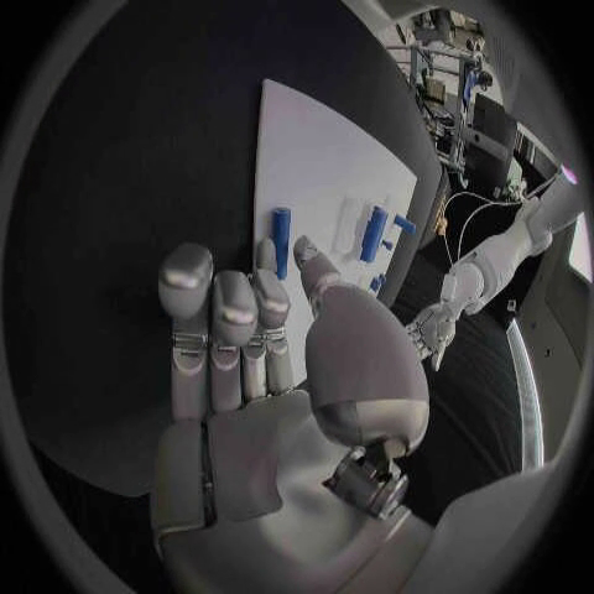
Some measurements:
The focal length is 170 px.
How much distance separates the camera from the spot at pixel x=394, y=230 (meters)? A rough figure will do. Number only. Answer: 0.31
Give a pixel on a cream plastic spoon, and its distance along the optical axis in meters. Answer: Not in frame.
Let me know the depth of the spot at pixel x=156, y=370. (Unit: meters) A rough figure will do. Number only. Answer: 0.12
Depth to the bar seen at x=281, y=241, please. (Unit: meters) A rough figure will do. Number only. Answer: 0.13
